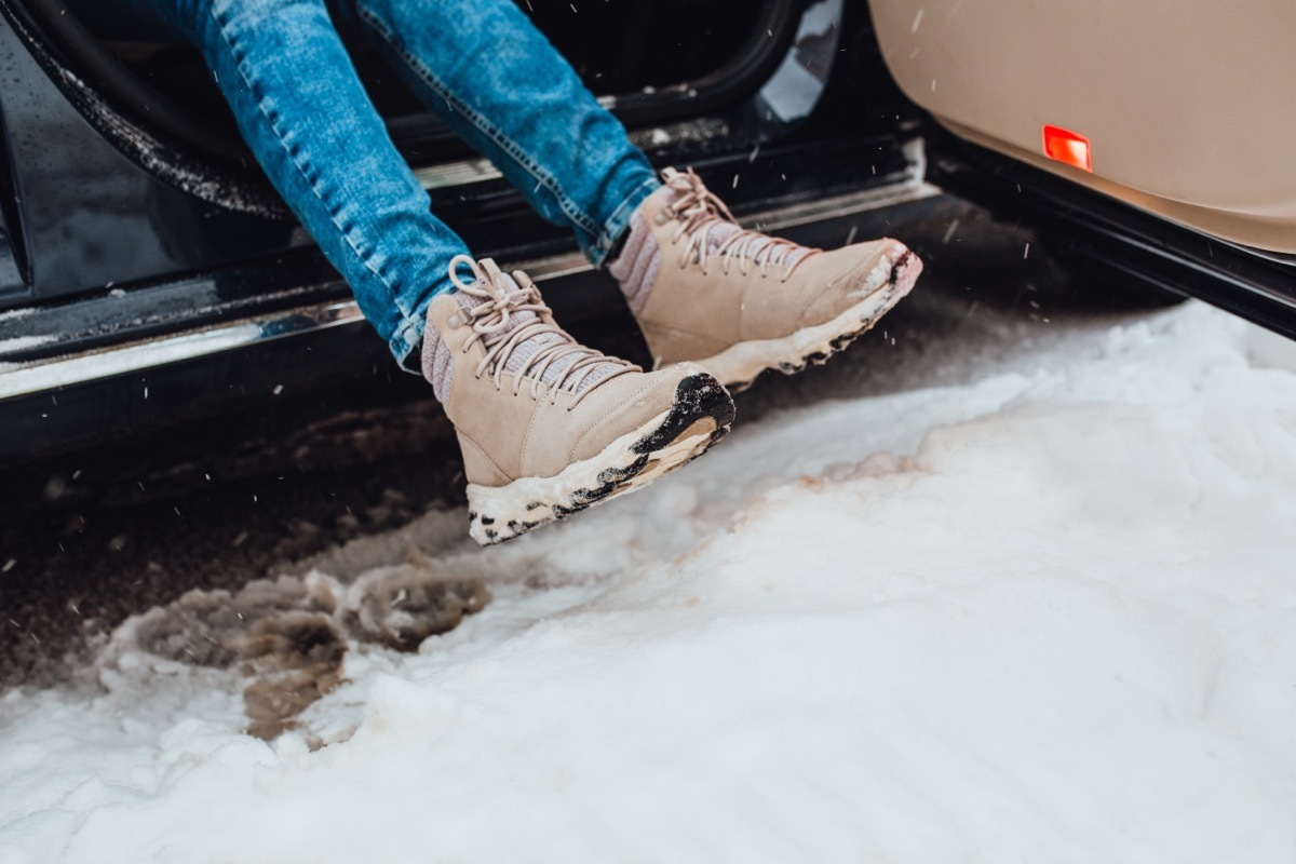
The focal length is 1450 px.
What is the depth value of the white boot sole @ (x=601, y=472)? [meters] 1.3
